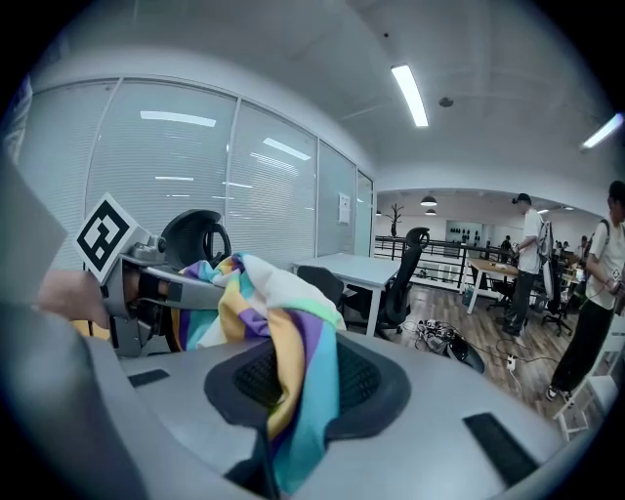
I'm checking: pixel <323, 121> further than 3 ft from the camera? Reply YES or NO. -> YES.
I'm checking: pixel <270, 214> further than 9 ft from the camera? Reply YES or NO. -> NO.
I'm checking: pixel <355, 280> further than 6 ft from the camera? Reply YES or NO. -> NO.
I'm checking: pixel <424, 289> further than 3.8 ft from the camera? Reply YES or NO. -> YES.
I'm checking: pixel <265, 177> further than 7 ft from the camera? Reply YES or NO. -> NO.
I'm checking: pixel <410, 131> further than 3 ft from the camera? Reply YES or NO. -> YES.
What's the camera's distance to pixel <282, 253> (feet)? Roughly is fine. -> 5 ft.
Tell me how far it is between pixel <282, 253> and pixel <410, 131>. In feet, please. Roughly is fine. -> 12 ft.
